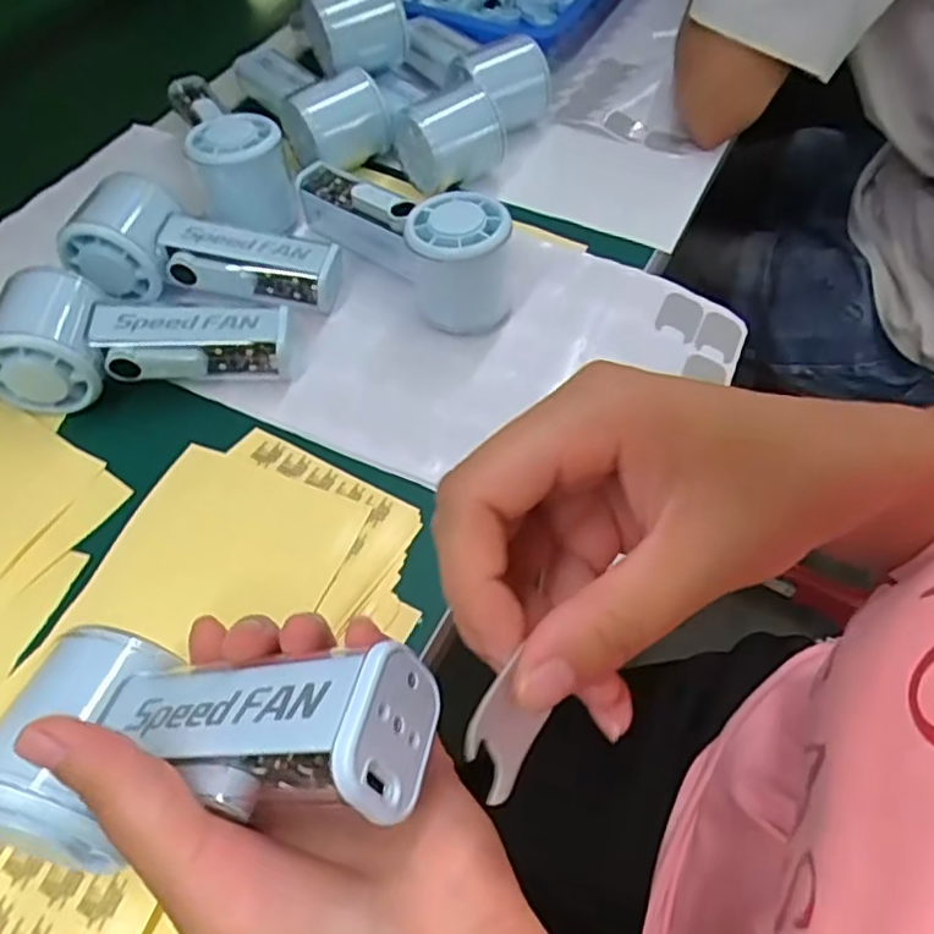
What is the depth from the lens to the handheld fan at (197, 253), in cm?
42.7
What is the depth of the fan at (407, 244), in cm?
43.1
